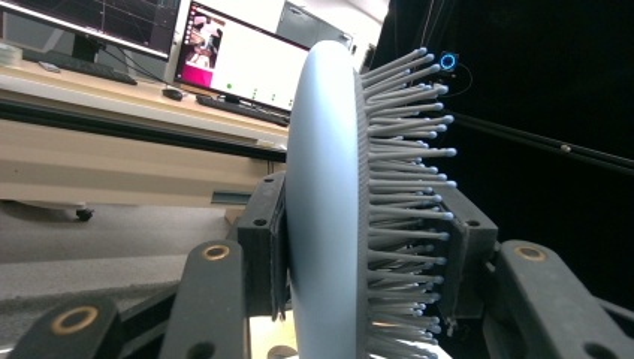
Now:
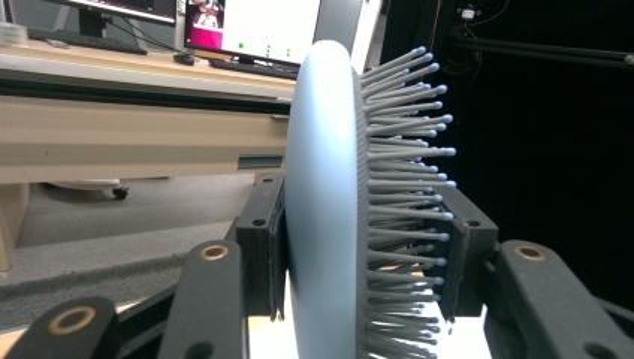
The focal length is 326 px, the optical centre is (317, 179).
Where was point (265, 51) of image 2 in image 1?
[251, 94]
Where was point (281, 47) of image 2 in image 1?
[267, 91]
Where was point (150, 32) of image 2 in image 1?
[142, 63]
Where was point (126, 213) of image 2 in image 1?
[87, 236]
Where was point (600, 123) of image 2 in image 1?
[542, 197]
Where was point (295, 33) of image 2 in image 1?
[281, 81]
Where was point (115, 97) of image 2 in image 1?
[101, 128]
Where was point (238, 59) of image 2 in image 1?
[225, 97]
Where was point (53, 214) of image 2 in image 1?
[6, 231]
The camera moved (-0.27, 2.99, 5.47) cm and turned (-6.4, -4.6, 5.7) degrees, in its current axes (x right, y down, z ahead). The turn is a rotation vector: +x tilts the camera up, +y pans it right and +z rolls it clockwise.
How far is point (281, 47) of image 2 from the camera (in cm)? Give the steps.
Match in image 1: (267, 91)
Lens distortion: small
With the camera's turn undone = (267, 91) rotated by (6.4, 4.6, -5.7) degrees = (282, 56)
Shift in y = 56 − 47 = 9 px, too small to triangulate
Estimated depth ≈ 160.9 cm
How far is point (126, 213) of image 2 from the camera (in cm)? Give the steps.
Match in image 1: (87, 236)
Lens distortion: small
With the camera's turn undone = (87, 236) rotated by (6.4, 4.6, -5.7) degrees = (132, 217)
Shift in x = 132 − 126 = 6 px, too small to triangulate
Estimated depth ≈ 155.1 cm
